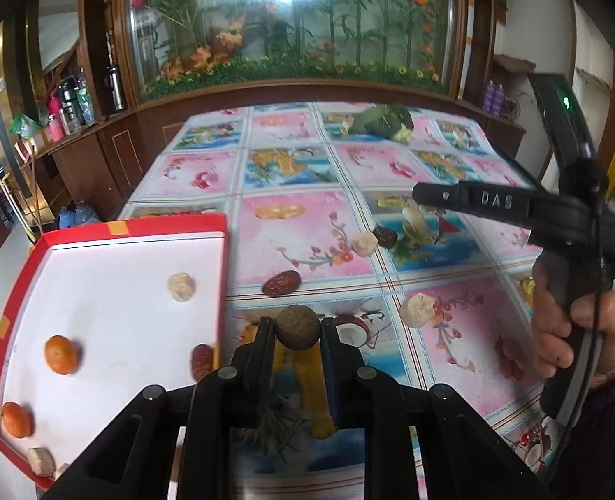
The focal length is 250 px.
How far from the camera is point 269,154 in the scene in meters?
0.38

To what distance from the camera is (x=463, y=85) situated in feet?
3.82

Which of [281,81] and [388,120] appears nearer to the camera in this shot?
[388,120]

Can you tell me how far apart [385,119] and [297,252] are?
355 mm

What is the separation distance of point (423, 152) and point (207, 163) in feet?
1.26

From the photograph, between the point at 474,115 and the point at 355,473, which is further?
the point at 474,115

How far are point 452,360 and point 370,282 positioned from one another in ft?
0.32

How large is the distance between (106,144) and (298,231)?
136.5cm

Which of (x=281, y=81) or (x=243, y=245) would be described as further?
(x=281, y=81)

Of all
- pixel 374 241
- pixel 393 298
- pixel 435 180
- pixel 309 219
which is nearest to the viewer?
pixel 393 298

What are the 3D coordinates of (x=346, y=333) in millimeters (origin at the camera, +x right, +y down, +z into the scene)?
(29, 62, 181)

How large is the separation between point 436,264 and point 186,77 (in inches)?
54.14

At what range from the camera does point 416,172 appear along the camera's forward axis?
359 mm

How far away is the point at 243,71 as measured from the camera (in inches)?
40.19

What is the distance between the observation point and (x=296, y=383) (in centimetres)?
15.4

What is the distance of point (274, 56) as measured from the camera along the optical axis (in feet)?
3.32

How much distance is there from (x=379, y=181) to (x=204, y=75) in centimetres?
119.2

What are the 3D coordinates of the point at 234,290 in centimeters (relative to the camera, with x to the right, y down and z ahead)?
(-6.2, 3.4, 20.6)

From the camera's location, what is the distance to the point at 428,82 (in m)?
1.11

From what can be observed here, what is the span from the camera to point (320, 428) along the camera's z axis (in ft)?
0.43

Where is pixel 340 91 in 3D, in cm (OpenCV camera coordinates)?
(17.1, -79.2, 108.9)

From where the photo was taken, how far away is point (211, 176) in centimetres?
33.6

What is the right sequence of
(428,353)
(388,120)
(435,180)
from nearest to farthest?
(428,353) → (435,180) → (388,120)
